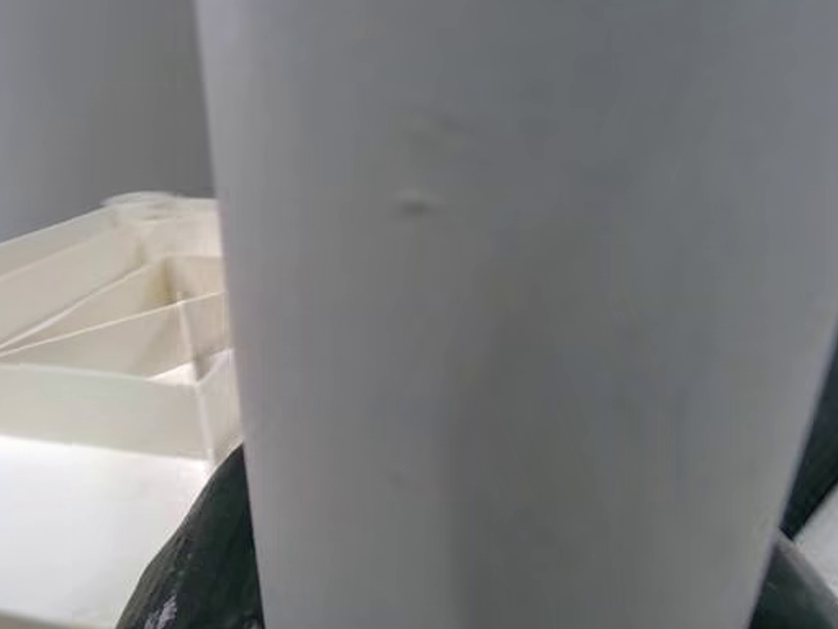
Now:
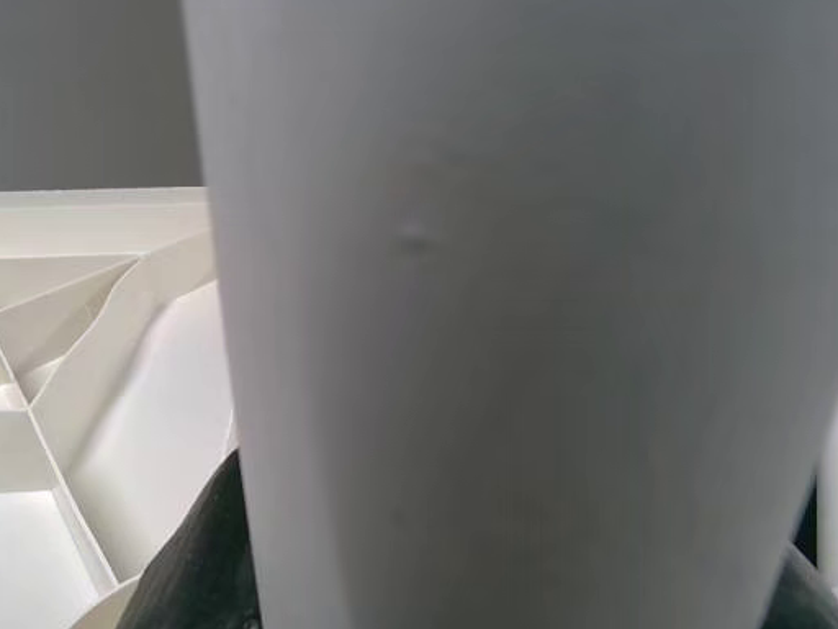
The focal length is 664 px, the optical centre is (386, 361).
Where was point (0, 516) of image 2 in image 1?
[160, 476]
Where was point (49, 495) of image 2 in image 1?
[202, 466]
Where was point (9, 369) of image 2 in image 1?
[191, 350]
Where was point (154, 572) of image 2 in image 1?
on the gripper
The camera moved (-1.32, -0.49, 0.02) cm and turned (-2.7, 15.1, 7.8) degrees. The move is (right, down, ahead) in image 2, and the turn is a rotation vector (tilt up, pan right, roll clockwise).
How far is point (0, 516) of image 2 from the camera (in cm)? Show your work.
In image 1: (160, 476)
Lens distortion: small
With the camera's turn undone = (160, 476) rotated by (2.7, -15.1, -7.8) degrees = (-37, 503)
Disparity in x = -37 - 0 = -37 px
Pixels from centre = -37 - 386 = -423 px
Depth = (focal length * move right - pixels from centre * move ahead) / disparity = (664 * (-1.32) - (-423) * 0.02) / (-37) = (-876.48 - (-8.46)) / (-37) = -868.02 / (-37) = 23.5 cm
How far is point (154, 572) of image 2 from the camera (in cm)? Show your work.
In image 1: it moves with the camera, so can't triangulate
Depth ~ 6.7 cm
